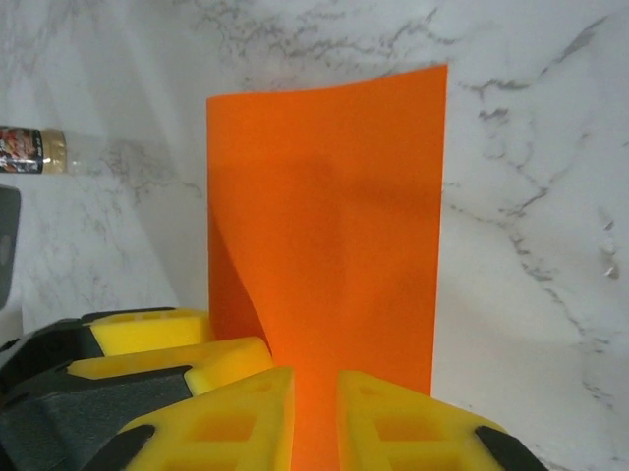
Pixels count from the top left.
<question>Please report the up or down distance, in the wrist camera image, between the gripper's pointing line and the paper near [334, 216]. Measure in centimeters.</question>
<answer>Up: 2.4cm.</answer>
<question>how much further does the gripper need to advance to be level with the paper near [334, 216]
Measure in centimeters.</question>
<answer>5.3cm.</answer>
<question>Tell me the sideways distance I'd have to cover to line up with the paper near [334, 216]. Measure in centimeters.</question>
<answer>Right: 0.6cm.</answer>
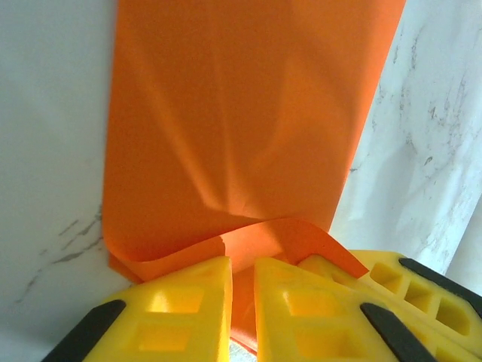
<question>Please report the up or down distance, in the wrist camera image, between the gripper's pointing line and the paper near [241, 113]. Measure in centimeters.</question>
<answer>Up: 5.0cm.</answer>
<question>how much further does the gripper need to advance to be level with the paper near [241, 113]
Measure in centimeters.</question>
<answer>0.5cm.</answer>
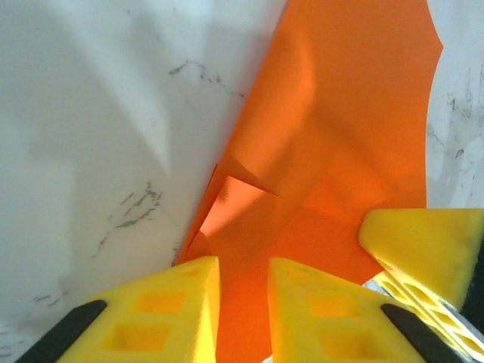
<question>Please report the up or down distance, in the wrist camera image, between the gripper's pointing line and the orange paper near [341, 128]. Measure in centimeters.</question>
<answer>Up: 3.3cm.</answer>
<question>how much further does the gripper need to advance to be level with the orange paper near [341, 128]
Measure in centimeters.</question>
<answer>4.5cm.</answer>
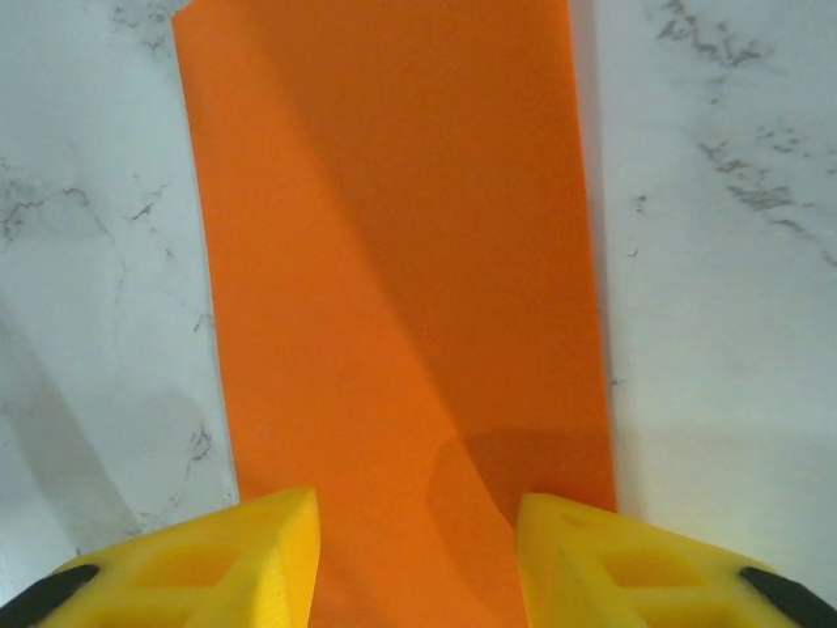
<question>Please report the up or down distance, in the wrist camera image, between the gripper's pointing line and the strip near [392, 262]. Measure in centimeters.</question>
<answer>Up: 3.9cm.</answer>
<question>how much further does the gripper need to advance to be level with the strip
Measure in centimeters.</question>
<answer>2.8cm.</answer>
